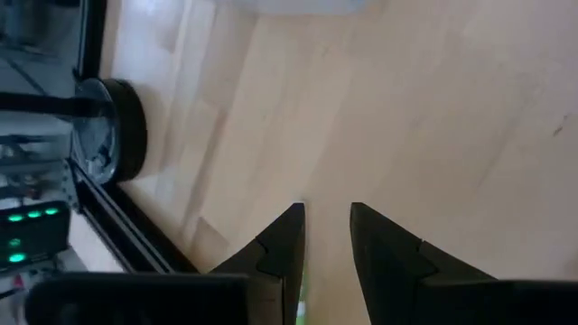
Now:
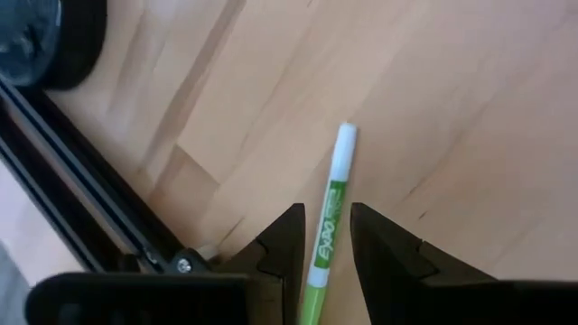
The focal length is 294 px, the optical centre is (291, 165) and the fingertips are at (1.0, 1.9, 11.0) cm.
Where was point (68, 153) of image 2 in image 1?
[131, 224]
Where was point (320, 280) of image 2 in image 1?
[301, 310]
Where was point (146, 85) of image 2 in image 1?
[177, 168]
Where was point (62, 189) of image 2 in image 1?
[133, 249]
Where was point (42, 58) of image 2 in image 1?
[111, 164]
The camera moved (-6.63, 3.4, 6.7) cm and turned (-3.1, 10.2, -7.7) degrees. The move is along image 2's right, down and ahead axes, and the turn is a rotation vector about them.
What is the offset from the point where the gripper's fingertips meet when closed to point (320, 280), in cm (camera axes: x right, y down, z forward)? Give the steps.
Same point in image 1: (301, 310)
Lens distortion: small
Without the rotation = (301, 310) rotated by (3.1, -10.2, 7.7) degrees = (230, 289)
Shift in x = 230 - 320 = -90 px
Pixels from centre = 230 - 291 = -61 px
Depth = (focal length · move right - pixels from centre · move ahead) / shift = (294 · (-6.63) - (-61) · 6.7) / (-90) = (-1949.22 - (-408.7)) / (-90) = -1540.52 / (-90) = 17.1 cm
Right of the camera = (x - centre x) · depth / focal length = (320 - 291) · 17.1 / 294 = 1.7 cm
Down from the camera = (y - centre y) · depth / focal length = (280 - 165) · 17.1 / 294 = 6.7 cm
From the fingertips = (right, down, depth) - fingertips = (1.7, 6.7, 17.1) - (1.0, 1.9, 11.0) = (0.7, 4.8, 6.1) cm
Between the fingers? no
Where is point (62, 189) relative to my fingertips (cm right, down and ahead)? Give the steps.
Same point in image 1: (133, 249)
Lens distortion: small, but there's too little parallax to triangulate reliably
Estimated depth ≈ 25.5 cm
Right of the camera ≈ -20.2 cm
Down from the camera ≈ 2.1 cm
From the fingertips = (right, down, depth) - fingertips = (-20.2, 2.1, 25.5) - (1.0, 1.9, 11.0) = (-21.2, 0.2, 14.5) cm
Between the fingers? no
